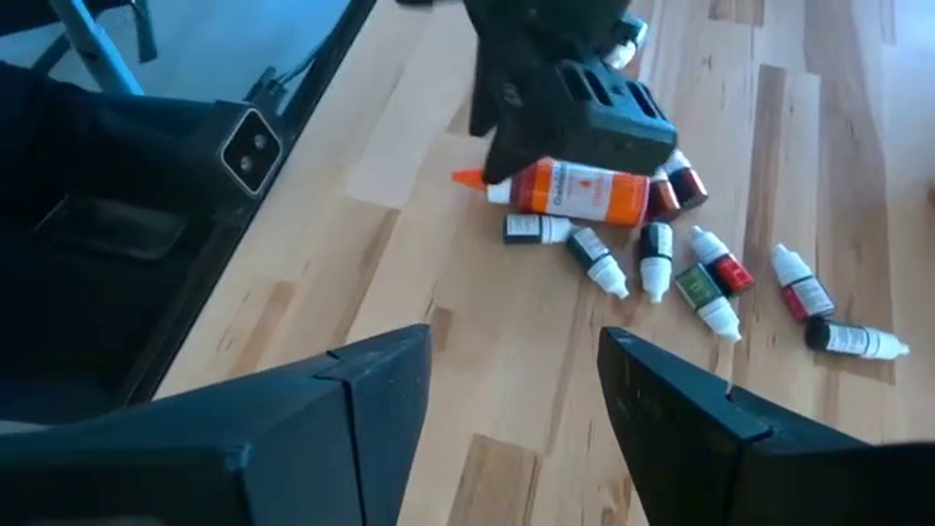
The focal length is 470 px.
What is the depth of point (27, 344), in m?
0.308
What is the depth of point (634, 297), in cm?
28.9
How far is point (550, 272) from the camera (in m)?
0.297
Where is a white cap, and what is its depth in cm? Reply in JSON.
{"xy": [719, 314], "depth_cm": 26.8}
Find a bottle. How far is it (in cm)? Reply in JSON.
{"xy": [557, 189], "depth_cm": 28.5}
